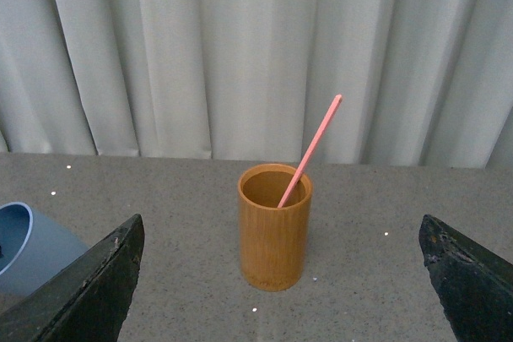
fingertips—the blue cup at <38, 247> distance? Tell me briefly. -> I'd put it at 11.3 in.
